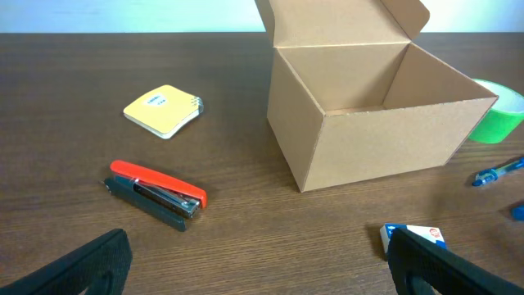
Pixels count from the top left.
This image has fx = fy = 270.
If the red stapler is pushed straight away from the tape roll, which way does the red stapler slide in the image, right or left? left
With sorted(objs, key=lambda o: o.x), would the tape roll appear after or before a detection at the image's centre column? after
